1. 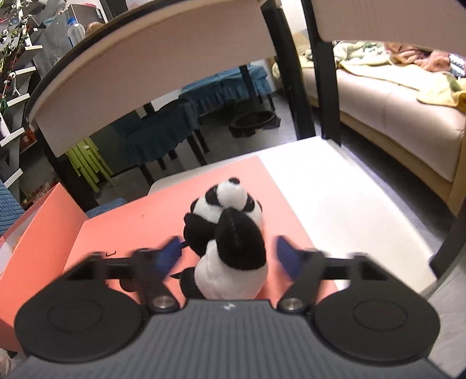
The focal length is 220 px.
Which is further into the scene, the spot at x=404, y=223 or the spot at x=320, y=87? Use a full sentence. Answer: Looking at the spot at x=404, y=223 and the spot at x=320, y=87, the one further back is the spot at x=320, y=87.
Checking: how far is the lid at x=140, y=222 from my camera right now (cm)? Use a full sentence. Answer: The photo places the lid at x=140, y=222 at a depth of 28 cm.
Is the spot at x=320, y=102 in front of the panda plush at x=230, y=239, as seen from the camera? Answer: Nope.
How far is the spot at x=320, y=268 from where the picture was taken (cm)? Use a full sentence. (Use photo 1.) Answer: The spot at x=320, y=268 appears at a camera distance of 8 cm.
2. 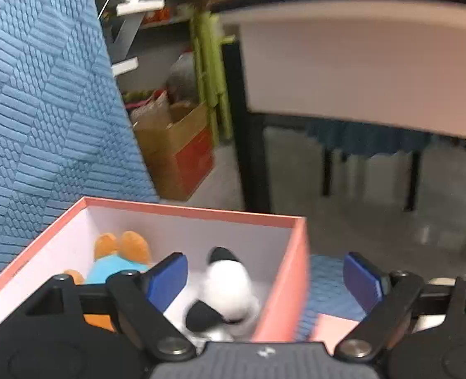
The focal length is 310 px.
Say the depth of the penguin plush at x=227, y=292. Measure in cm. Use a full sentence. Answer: The distance from the camera to the penguin plush at x=227, y=292 comes out to 26 cm.
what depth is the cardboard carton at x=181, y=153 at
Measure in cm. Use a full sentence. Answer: Measured from the camera, the cardboard carton at x=181, y=153 is 130 cm away.
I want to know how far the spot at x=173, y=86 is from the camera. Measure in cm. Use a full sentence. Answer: The camera sees the spot at x=173, y=86 at a depth of 220 cm.
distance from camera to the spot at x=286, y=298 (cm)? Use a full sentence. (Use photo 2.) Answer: The distance between the lens and the spot at x=286, y=298 is 24 cm.
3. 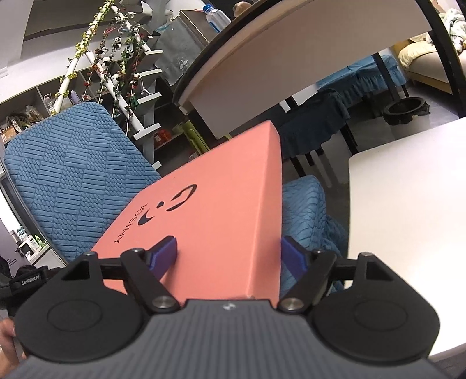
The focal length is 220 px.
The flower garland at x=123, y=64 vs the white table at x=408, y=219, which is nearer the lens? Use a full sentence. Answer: Looking at the flower garland at x=123, y=64 and the white table at x=408, y=219, what sits nearer the lens is the white table.
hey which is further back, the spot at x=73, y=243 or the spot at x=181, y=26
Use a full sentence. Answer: In this photo, of the spot at x=73, y=243 and the spot at x=181, y=26, the more distant one is the spot at x=181, y=26.
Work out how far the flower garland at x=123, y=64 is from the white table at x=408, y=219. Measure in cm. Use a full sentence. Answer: The vector from the flower garland at x=123, y=64 to the white table at x=408, y=219 has a length of 170 cm.
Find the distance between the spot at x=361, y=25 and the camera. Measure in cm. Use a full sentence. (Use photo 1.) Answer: The spot at x=361, y=25 appears at a camera distance of 16 cm.
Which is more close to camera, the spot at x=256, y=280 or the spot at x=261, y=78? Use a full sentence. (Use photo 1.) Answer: Comparing the spot at x=256, y=280 with the spot at x=261, y=78, the nearer to the camera is the spot at x=256, y=280.
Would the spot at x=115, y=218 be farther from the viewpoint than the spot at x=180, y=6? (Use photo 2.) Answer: Nope.
